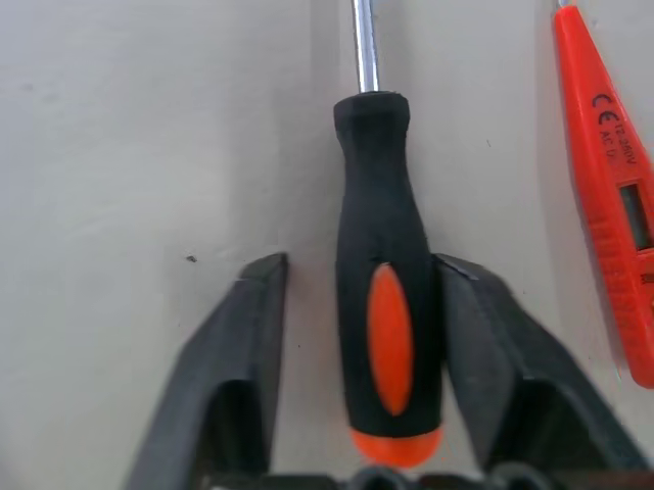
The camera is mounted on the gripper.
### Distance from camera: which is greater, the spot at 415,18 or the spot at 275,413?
the spot at 415,18

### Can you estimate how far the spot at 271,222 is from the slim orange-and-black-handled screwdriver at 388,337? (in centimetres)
4.2 centimetres

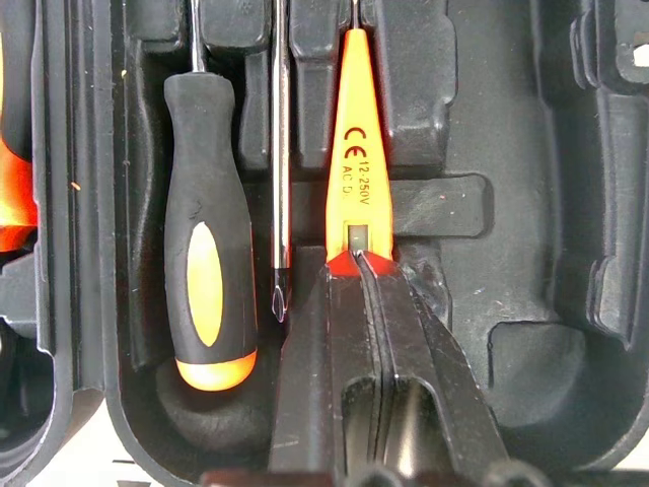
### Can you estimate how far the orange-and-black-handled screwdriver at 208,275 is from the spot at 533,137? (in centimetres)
10.4 centimetres

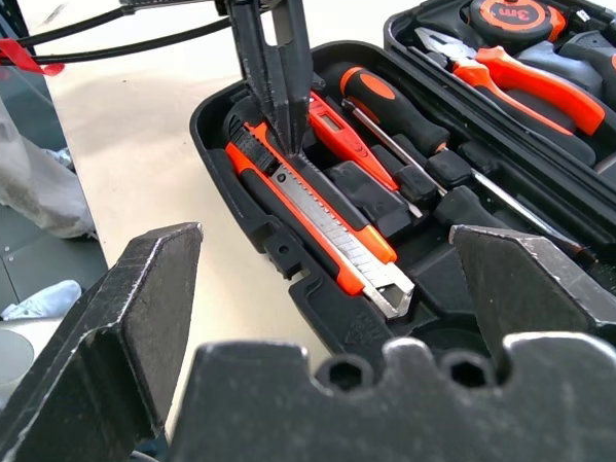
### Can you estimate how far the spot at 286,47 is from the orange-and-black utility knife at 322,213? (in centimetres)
7.8 centimetres

